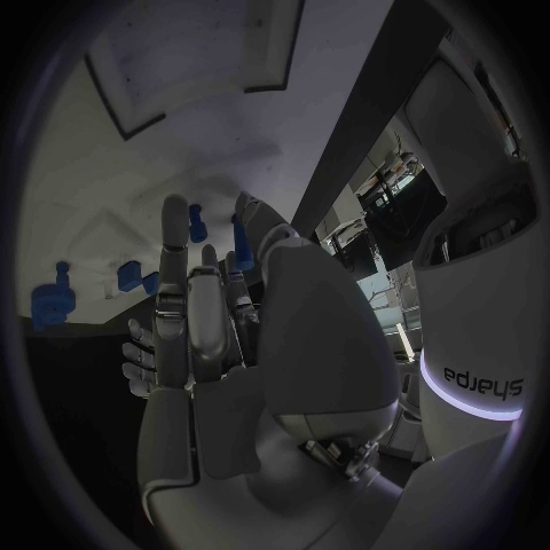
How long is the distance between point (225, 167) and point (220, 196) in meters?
0.024

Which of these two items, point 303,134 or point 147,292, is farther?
point 147,292

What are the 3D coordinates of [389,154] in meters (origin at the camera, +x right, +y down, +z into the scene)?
(0.646, -0.528, 0.598)

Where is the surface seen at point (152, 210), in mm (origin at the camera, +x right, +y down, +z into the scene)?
(-80, -35, 83)

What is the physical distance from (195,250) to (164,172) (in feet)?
0.325

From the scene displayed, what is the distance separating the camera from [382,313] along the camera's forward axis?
3.045 meters

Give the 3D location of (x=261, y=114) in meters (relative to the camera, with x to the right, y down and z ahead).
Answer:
(-0.005, -0.075, 0.071)

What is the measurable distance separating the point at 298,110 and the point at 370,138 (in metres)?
0.113

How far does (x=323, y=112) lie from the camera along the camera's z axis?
8.4cm

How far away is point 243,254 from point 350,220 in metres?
1.467

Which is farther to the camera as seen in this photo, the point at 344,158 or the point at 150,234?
the point at 344,158

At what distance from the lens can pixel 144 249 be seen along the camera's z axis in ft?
0.357

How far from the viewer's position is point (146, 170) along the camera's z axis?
0.063 m

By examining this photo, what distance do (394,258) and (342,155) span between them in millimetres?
1102

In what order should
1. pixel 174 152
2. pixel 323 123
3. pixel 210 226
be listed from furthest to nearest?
1. pixel 210 226
2. pixel 323 123
3. pixel 174 152

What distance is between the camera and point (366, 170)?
2.518 feet

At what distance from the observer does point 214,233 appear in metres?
0.153

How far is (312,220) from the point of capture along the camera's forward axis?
284 millimetres

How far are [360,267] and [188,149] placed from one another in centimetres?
165.6

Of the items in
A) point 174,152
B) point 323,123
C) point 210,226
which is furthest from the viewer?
point 210,226

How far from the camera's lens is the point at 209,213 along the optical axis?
0.119 meters

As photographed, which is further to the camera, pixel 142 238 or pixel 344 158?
pixel 344 158

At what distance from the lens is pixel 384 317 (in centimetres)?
301.7
